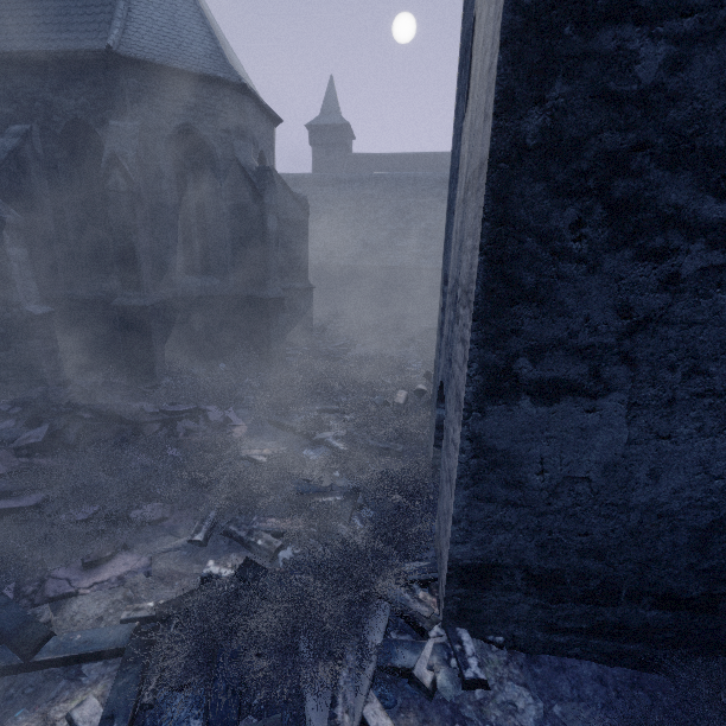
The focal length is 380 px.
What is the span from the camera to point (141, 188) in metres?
8.56

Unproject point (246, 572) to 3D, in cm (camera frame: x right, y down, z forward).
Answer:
(-124, 221, 400)

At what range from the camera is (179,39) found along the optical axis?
29.7 ft

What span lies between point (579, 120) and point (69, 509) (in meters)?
6.69

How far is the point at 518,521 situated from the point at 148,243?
378 inches

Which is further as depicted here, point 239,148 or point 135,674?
point 239,148

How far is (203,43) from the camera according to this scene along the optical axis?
9.41m

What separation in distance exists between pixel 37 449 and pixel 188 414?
2.30 m

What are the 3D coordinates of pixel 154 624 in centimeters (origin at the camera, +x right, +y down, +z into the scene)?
(-198, 249, 359)

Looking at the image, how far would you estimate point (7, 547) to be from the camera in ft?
13.4

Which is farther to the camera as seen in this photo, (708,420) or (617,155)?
(708,420)

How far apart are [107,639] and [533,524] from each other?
384cm

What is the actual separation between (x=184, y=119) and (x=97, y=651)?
34.1ft

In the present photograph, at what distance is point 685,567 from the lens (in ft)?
10.2

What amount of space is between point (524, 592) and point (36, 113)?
43.0 feet

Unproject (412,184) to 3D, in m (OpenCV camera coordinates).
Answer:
(3.38, -12.35, 26.25)

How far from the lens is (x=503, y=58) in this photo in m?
2.41

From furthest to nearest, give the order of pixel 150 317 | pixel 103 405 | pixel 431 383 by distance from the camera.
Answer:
pixel 431 383
pixel 150 317
pixel 103 405

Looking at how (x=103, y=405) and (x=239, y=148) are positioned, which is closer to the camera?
(x=103, y=405)

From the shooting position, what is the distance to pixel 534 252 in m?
2.67

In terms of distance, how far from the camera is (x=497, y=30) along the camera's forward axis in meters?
2.49

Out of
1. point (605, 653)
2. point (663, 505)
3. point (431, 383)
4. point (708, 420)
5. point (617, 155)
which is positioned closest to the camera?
point (617, 155)

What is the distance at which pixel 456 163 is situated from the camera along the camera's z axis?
4725 mm
